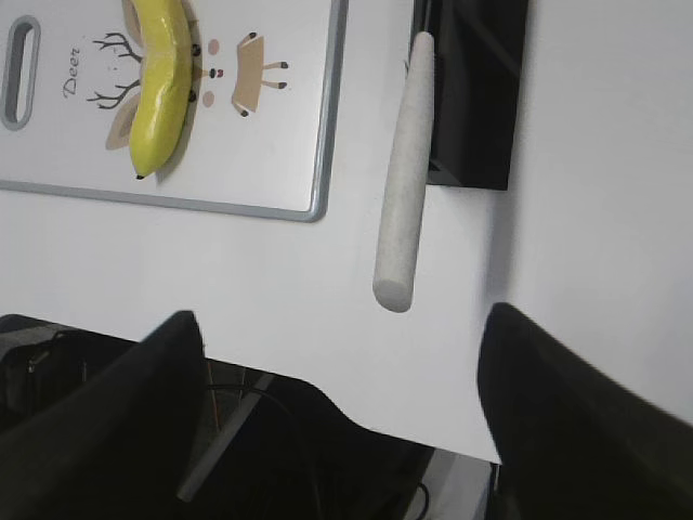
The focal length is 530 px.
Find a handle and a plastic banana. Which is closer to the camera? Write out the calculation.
Handle: pixel (405, 189), depth ≈ 24.1 cm
Plastic banana: pixel (167, 64), depth ≈ 41.7 cm
Compare the depths: 24.1 < 41.7
Closer: handle
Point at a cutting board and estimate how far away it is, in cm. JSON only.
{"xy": [253, 154], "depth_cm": 42.3}
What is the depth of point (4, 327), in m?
0.520
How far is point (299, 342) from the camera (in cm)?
41.4
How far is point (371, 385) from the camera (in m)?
0.395
